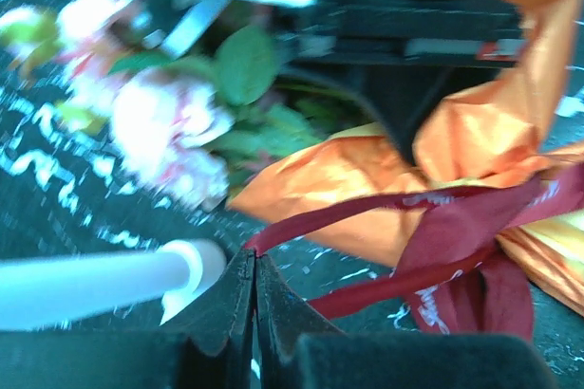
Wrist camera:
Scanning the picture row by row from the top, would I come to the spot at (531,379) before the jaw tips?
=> No.
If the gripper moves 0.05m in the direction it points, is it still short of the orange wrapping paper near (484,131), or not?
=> Yes.
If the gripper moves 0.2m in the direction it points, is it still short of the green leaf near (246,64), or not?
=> No.
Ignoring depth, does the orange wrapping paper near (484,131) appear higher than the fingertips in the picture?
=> Yes.
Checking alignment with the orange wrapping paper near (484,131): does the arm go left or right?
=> Right.
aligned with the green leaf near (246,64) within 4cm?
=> Yes.
